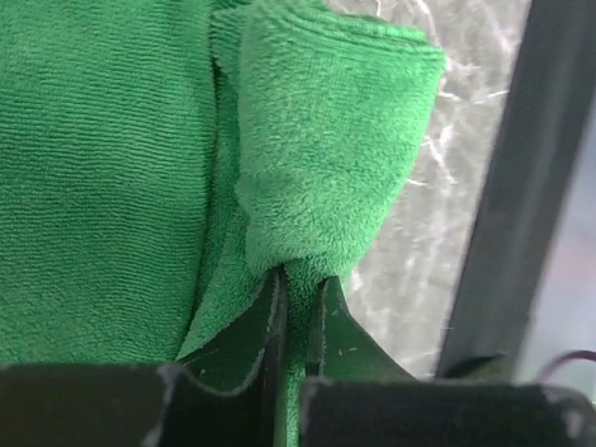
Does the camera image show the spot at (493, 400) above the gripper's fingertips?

no

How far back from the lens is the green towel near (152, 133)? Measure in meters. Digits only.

0.126

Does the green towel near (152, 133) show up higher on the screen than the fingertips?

yes

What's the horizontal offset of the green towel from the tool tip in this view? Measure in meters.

left by 0.039

